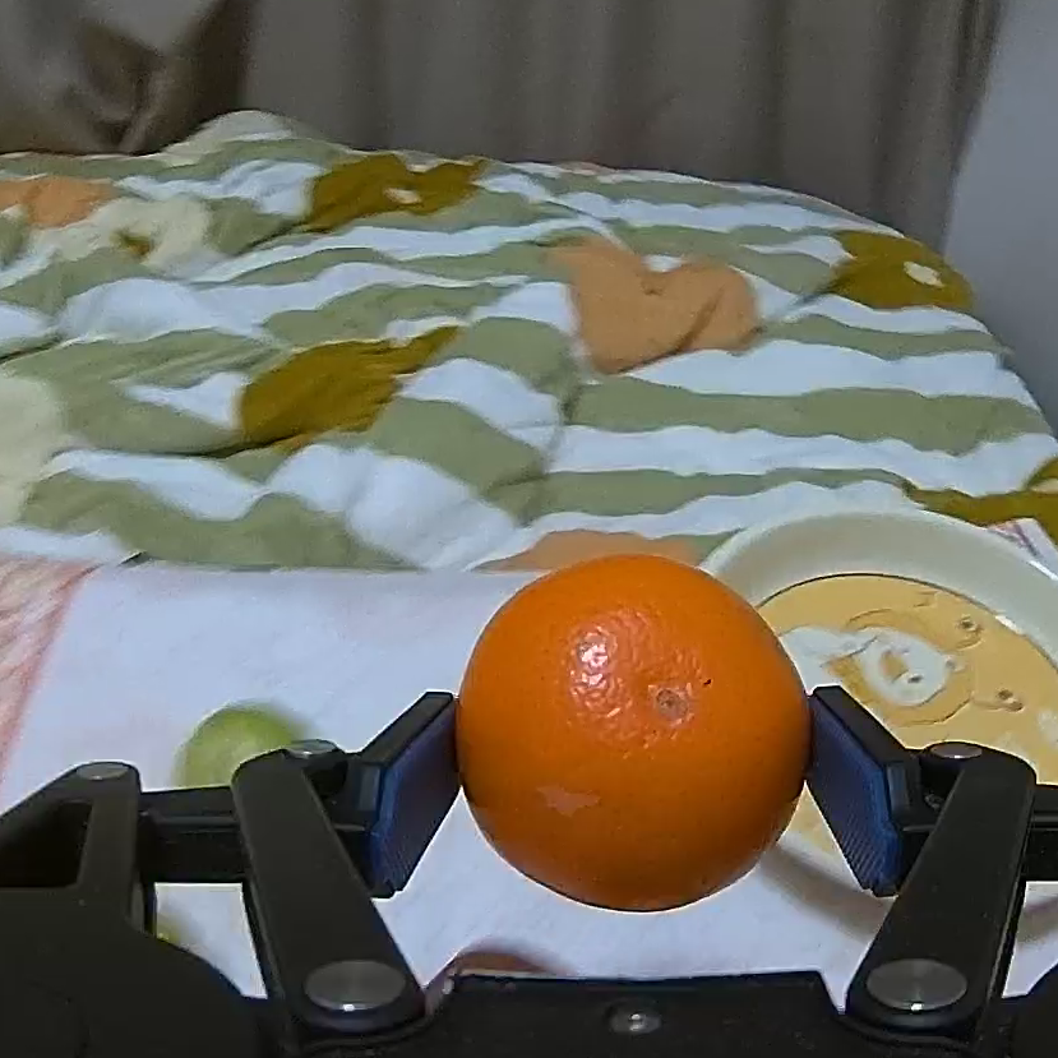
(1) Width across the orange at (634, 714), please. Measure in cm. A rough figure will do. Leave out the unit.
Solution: 5
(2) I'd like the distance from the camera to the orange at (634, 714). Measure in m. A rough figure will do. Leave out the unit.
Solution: 0.13
